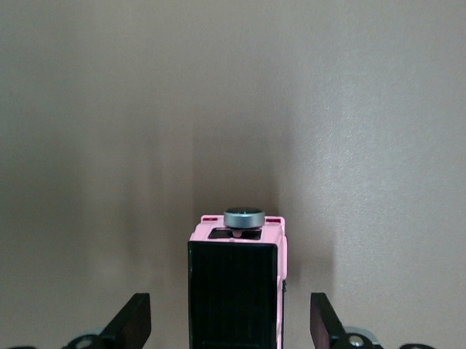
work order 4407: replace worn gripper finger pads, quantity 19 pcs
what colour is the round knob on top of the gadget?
it's silvery grey.

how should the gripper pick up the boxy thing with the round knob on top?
close the fingers gently on its two sides and keep clear of the knob and the glossy black front.

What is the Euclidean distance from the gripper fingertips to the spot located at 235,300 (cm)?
The gap is 3.1 cm.

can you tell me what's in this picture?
a small boxy gadget with a glossy black front and a pink body sits between two black gripper fingers on a plain greyish surface.

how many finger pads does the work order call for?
it calls for 19 pcs.

